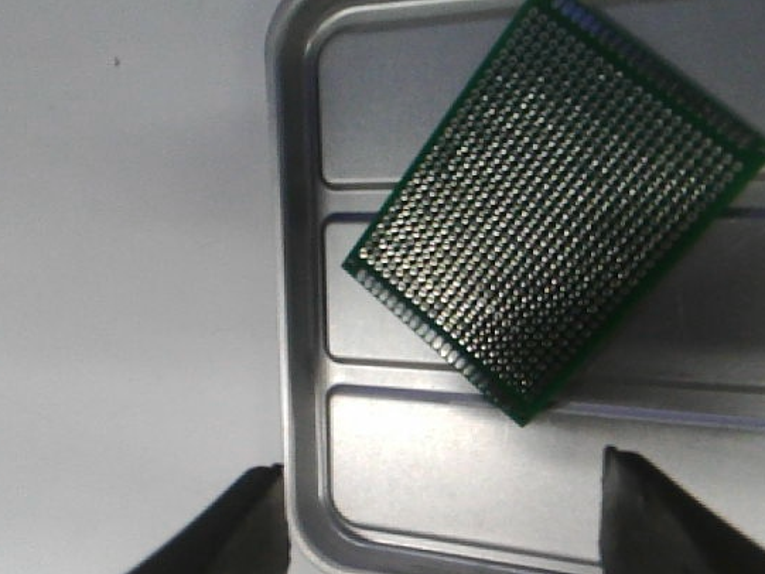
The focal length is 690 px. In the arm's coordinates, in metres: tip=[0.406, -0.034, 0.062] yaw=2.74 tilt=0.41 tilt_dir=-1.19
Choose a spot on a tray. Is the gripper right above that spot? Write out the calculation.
Tray: pixel (743, 376)
Going straight down, the gripper lands at: (511, 437)
Error right in the picture ~ 0.051 m
Error up in the picture ~ 0.016 m
Picture right, in the arm's axes = (cos(yaw), sin(yaw)) = (cos(2.74), sin(2.74)) = (-0.920, 0.391)
Picture up, in the arm's axes = (-sin(yaw), cos(yaw)) = (-0.391, -0.920)
Move = error right * picture right + error up * picture up = 0.051 * (-0.920, 0.391) + 0.016 * (-0.391, -0.920) = (-0.053, 0.005) m
Goal = tip + move = (0.406, -0.034) + (-0.053, 0.005) = (0.353, -0.029) m
Length of the move = sqrt((-0.053)**2 + 0.005**2) = 0.053 m
Lined up (within 0.02 m)? 0.053 >= 0.02, so no
